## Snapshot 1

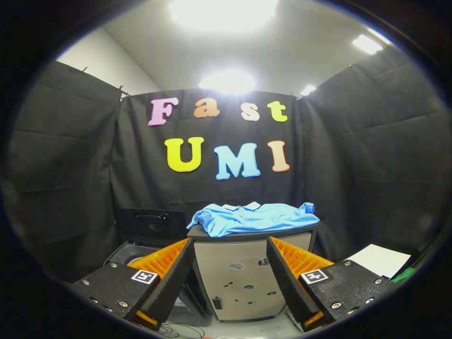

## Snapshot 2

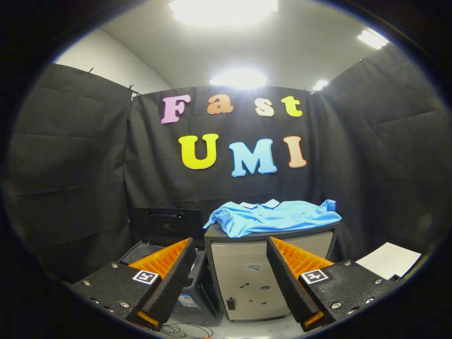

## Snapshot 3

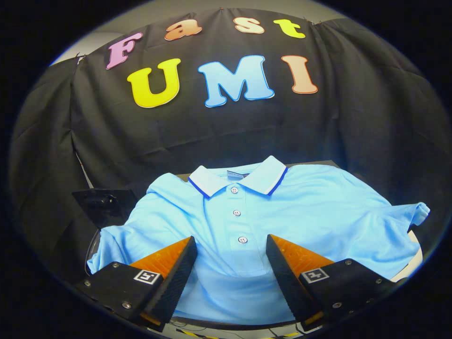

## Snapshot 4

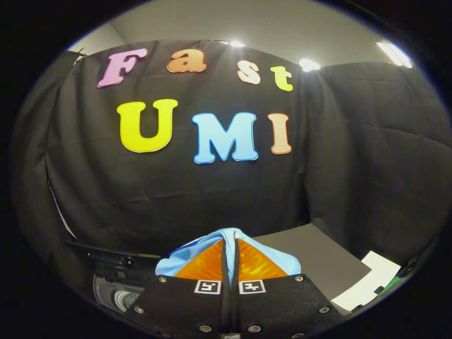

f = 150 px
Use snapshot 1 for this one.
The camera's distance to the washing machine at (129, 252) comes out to 21.0 inches.
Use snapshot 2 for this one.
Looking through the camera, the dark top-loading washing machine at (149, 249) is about 22.9 inches away.
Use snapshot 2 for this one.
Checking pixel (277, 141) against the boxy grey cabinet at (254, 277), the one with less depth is the boxy grey cabinet at (254, 277).
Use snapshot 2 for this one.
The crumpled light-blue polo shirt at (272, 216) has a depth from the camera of 16.2 inches.
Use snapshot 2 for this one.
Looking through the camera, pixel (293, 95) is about 49.5 inches away.
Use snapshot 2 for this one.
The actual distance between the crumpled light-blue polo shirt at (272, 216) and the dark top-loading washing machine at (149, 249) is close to 23.8 inches.
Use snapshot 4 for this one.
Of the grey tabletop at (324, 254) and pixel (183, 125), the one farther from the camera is pixel (183, 125).
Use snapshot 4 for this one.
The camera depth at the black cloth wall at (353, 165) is 27.4 inches.
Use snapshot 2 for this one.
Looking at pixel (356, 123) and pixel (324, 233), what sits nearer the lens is pixel (324, 233).
